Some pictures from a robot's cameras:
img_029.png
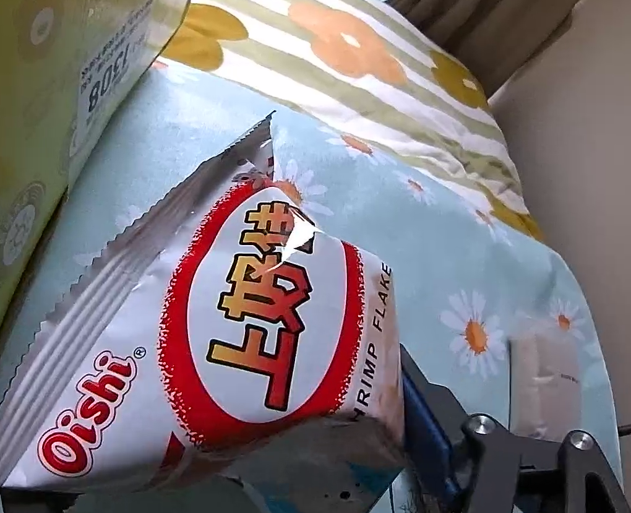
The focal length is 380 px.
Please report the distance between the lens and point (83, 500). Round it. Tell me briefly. 3 in, roughly.
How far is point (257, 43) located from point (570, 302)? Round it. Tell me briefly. It's about 23 in.
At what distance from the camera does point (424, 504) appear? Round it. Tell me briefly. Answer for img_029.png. Roughly 6 in.
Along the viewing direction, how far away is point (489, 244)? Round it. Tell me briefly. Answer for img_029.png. It's about 11 in away.
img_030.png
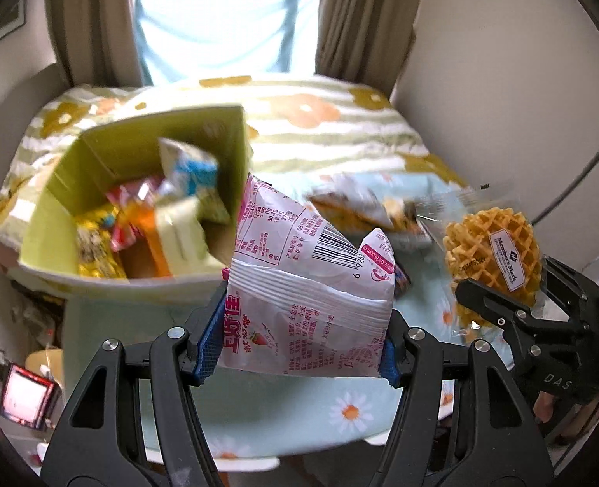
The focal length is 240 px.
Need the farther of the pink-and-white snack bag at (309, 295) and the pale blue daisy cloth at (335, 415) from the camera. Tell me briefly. It's the pale blue daisy cloth.
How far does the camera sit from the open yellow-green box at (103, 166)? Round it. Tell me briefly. The camera is 12 in from the open yellow-green box at (103, 166).
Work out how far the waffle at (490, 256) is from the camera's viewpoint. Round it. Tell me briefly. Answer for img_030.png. About 5 in from the camera.
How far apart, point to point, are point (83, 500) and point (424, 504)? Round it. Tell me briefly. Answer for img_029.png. Approximately 6 in.
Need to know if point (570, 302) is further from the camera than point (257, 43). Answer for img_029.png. no
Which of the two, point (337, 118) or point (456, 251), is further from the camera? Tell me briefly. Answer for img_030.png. The farther one is point (337, 118).
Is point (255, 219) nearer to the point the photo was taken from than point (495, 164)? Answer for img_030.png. yes
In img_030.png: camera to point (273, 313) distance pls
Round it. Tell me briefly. I'd estimate 3 in.
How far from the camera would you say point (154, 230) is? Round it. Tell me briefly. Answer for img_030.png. Looks like 9 in.
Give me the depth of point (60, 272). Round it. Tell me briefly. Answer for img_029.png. Approximately 5 in.
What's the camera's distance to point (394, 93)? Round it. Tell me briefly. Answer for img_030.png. I'd estimate 46 in.
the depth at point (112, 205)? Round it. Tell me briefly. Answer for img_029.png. 5 in, roughly.
